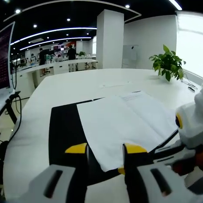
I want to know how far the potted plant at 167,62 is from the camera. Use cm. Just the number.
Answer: 66.4
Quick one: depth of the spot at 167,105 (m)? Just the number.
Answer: 0.368
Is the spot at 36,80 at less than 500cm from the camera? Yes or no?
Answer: Yes.
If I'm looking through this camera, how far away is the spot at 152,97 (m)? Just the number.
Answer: 0.426
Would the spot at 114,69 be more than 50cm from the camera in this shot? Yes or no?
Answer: Yes.
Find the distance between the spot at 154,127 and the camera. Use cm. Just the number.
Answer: 24.3
